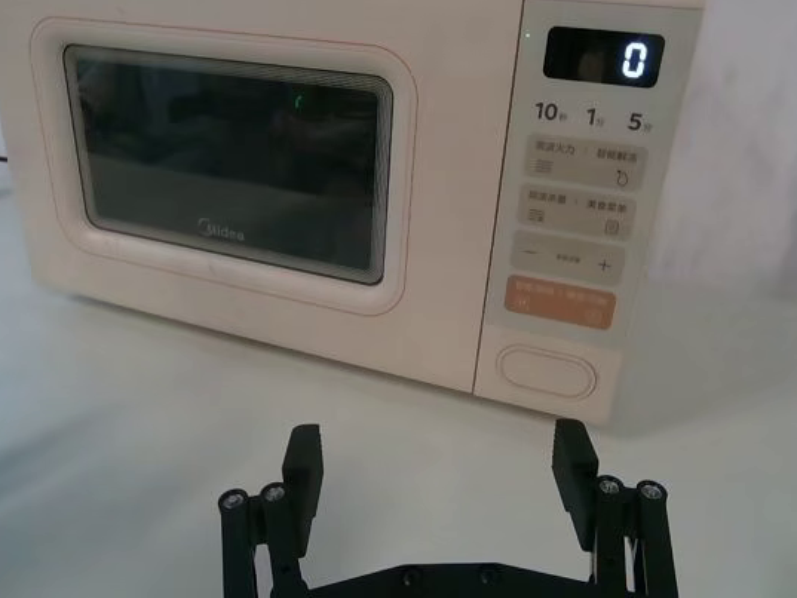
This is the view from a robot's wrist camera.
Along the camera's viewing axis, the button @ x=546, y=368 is 0.338 m out.
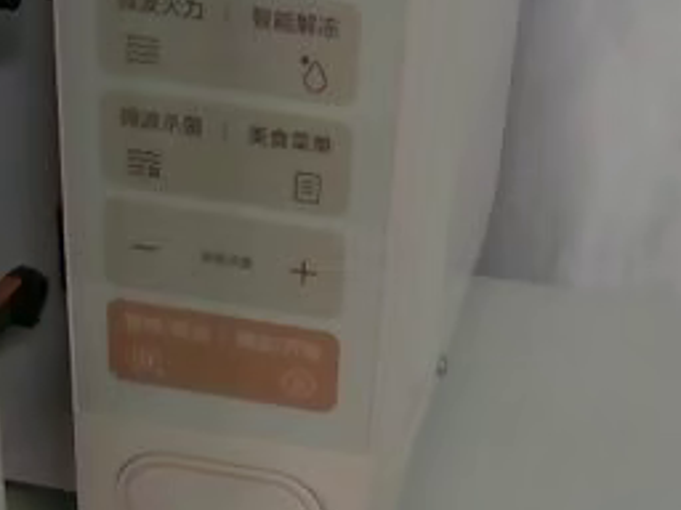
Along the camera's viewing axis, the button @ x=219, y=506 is 0.278 m out.
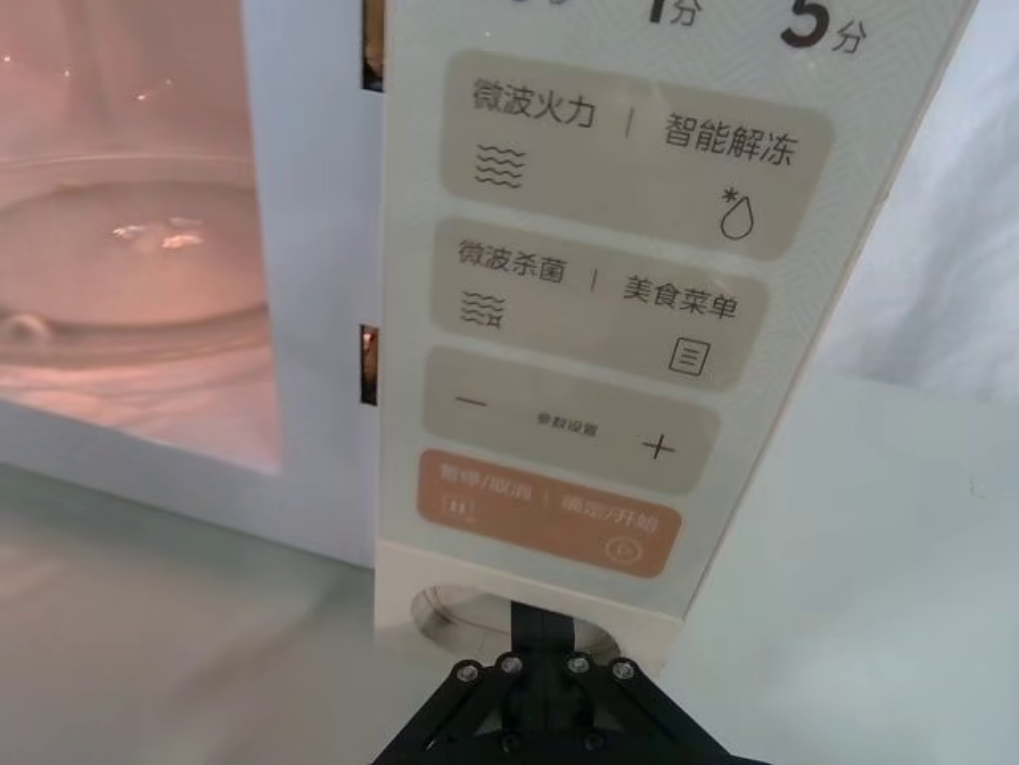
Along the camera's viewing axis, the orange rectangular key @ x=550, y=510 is 0.140 m out.
